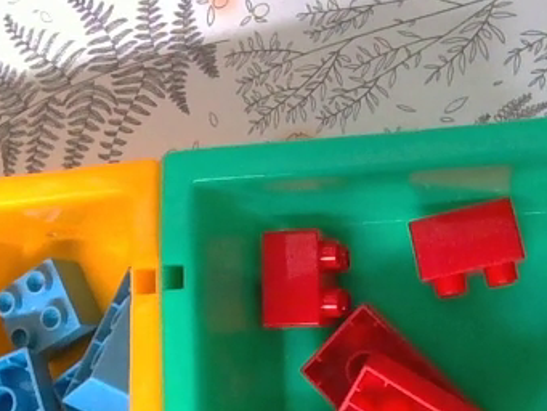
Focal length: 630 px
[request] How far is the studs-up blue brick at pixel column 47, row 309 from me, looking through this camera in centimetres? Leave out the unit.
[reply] 24.1
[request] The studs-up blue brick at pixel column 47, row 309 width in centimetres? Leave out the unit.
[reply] 3.6
